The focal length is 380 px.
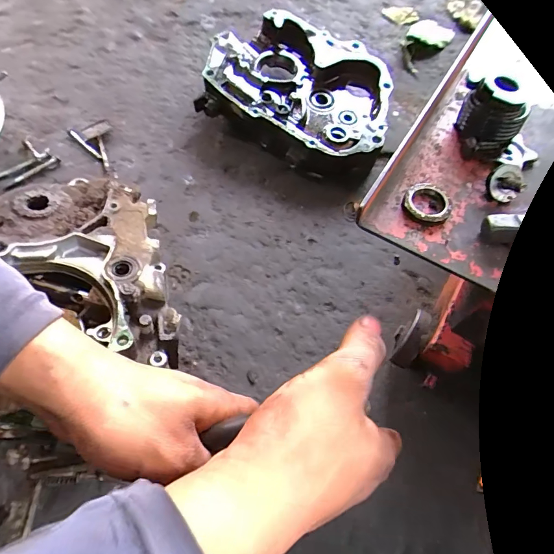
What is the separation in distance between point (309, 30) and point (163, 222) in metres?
0.312

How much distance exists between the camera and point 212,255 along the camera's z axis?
1.311 feet

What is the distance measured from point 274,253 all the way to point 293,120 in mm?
163

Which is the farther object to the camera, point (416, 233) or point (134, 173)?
point (134, 173)

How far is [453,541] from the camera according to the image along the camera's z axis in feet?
0.914

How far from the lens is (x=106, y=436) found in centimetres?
18.5

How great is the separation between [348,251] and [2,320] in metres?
0.312

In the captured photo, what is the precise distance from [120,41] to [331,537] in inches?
27.07

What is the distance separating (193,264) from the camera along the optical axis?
393 millimetres

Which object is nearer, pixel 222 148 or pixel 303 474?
pixel 303 474

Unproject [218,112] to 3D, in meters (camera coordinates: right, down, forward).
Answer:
(-0.072, -0.202, 0.471)

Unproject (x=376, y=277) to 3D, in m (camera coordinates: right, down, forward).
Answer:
(0.103, 0.001, 0.397)

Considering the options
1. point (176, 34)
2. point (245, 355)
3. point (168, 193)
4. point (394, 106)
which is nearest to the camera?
point (245, 355)

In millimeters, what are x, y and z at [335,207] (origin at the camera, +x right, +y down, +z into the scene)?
(67, -79, 436)

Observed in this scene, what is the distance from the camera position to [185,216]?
426 millimetres

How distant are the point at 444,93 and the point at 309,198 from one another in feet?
0.640

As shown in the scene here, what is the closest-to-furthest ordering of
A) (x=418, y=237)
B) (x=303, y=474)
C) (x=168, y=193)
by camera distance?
(x=303, y=474)
(x=418, y=237)
(x=168, y=193)

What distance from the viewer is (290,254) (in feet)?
1.328

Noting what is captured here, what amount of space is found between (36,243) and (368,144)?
13.28 inches

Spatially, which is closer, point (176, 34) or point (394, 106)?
point (394, 106)

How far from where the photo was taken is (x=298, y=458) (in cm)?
15.3

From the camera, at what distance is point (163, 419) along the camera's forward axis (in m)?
0.198

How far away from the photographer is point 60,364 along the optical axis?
0.611 feet
